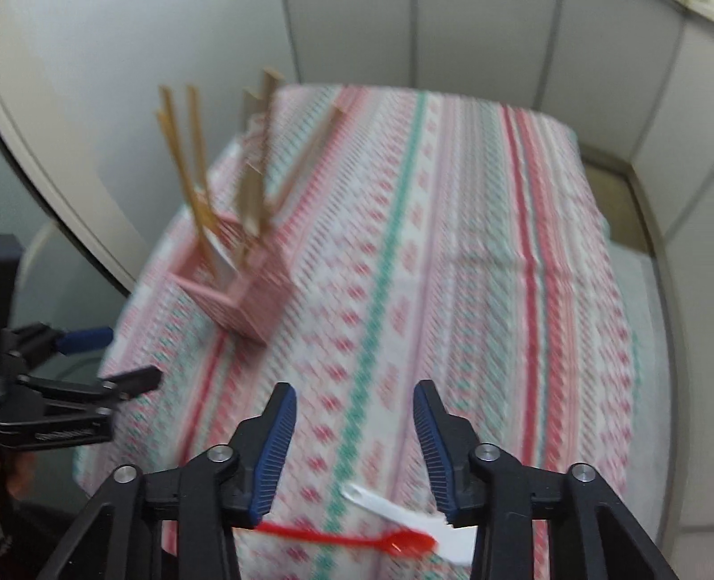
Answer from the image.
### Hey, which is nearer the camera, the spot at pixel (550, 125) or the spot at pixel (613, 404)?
The spot at pixel (613, 404)

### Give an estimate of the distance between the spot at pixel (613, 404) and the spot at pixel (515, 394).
12 centimetres

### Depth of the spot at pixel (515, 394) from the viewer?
26 centimetres

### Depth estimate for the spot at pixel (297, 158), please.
43 centimetres

